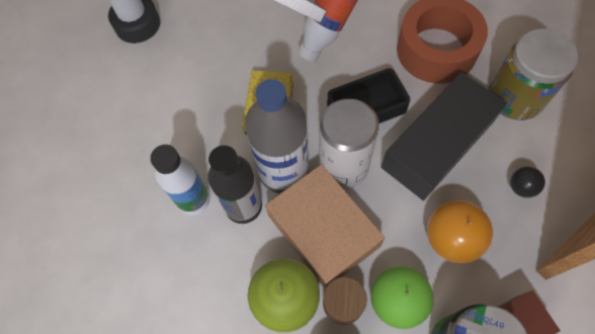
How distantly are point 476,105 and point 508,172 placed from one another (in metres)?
0.10

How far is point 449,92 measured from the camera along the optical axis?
2.076 feet

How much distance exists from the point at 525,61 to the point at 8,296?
2.286 ft

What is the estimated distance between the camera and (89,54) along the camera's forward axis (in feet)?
2.44

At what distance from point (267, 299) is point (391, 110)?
302 millimetres

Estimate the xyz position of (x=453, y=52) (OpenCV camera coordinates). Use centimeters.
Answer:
(20.9, -15.3, 66.2)

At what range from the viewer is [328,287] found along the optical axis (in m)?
0.55

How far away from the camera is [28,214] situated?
64.3 cm

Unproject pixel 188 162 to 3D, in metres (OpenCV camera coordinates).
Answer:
(-0.124, -0.005, 0.553)

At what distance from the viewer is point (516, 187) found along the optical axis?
60.6 centimetres

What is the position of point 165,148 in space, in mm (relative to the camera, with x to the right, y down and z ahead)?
(-143, -20, 524)

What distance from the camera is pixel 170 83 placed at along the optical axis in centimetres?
71.8

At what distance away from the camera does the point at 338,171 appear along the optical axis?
1.929 ft

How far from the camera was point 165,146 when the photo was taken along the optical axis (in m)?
0.53

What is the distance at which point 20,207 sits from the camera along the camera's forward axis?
25.48 inches
